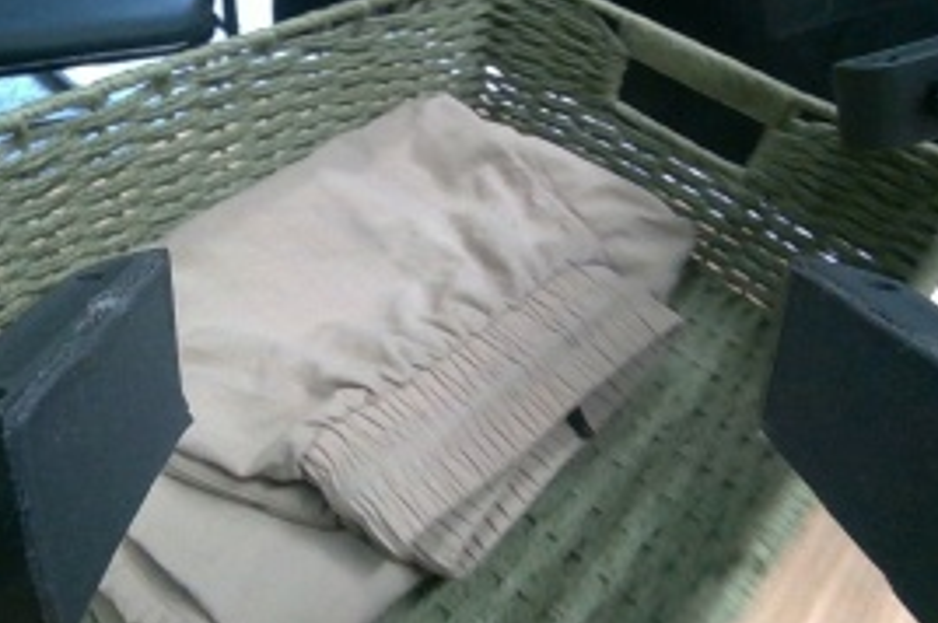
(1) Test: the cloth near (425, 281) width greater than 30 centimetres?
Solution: no
